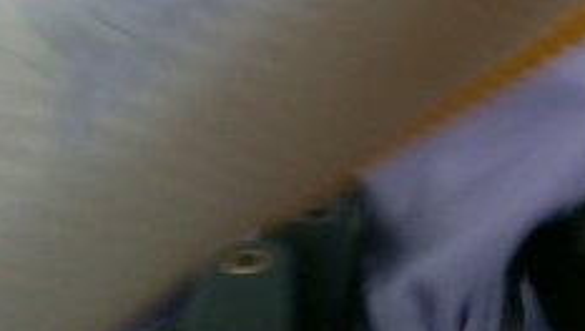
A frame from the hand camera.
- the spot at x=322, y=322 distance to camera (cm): 7.8
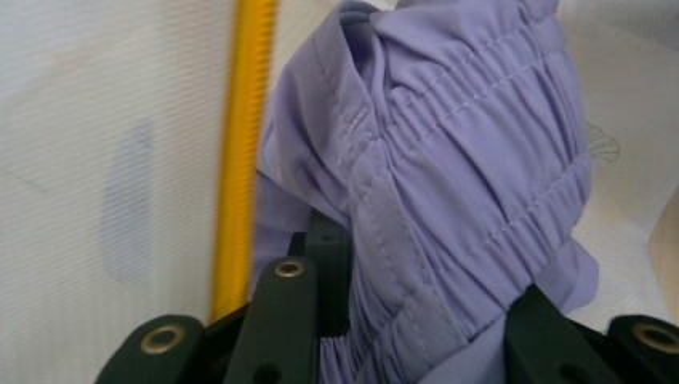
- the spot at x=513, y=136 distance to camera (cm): 6.4
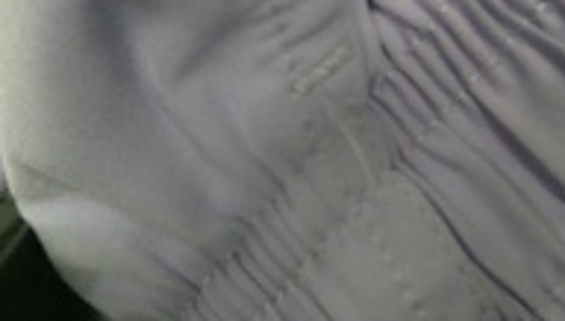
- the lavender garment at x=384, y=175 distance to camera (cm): 7.2
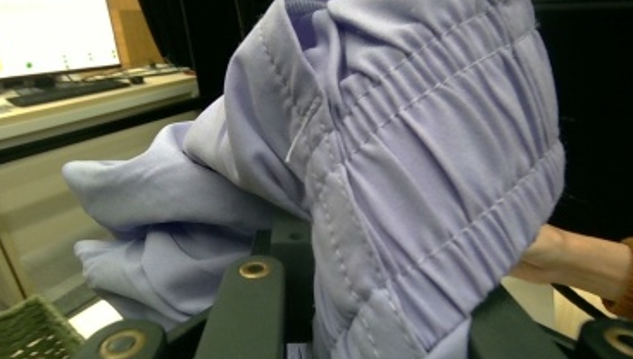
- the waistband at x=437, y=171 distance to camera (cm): 6.7
